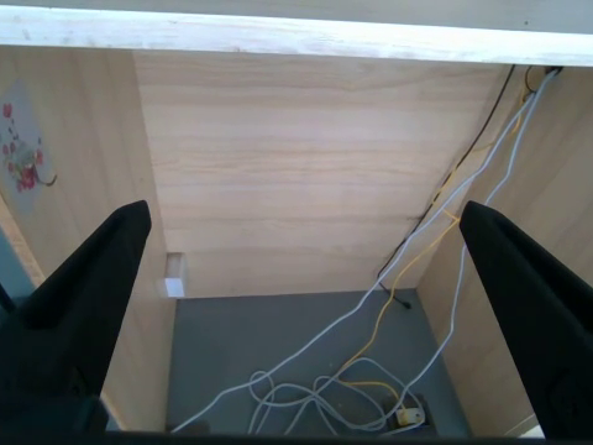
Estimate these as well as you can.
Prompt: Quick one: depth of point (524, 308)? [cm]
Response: approx. 10.3 centimetres

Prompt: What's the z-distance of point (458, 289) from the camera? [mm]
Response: approx. 1071 millimetres

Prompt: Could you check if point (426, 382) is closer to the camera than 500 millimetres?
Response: no

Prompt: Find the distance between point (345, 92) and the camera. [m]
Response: approx. 0.792 metres

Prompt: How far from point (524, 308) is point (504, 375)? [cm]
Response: approx. 96.8 centimetres

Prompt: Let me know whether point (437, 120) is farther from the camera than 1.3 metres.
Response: no

